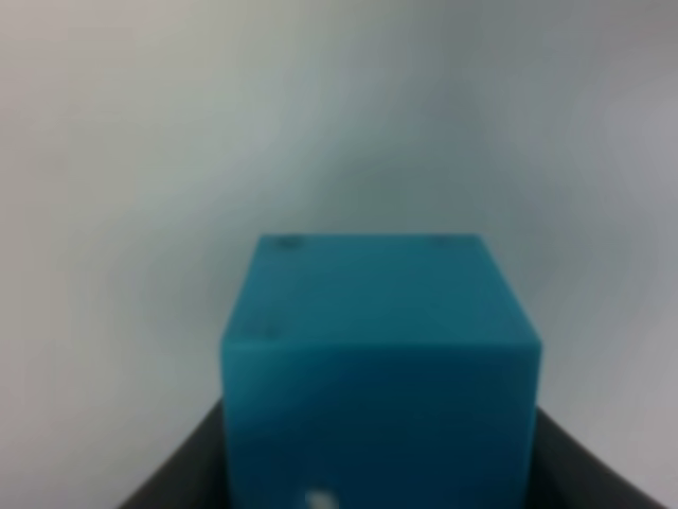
Question: Tell me the distance from the viewpoint to the spot at pixel (444, 347). Report lengths in cm.
Answer: 9.2

Question: hey which is further back, the small matte light-blue cube @ (381, 360) or the spot at pixel (18, 210)
Answer: spot at pixel (18, 210)

Question: What's the straight distance from the small matte light-blue cube @ (381, 360) over to the spot at pixel (484, 77), in cm?
Answer: 8.6

Question: Please tell me the depth of the spot at pixel (484, 77) as seen from the camera. Report lengths in cm.
Answer: 15.1

Question: does the spot at pixel (474, 84) sit closer to the lens than the spot at pixel (412, 486) does
Answer: no

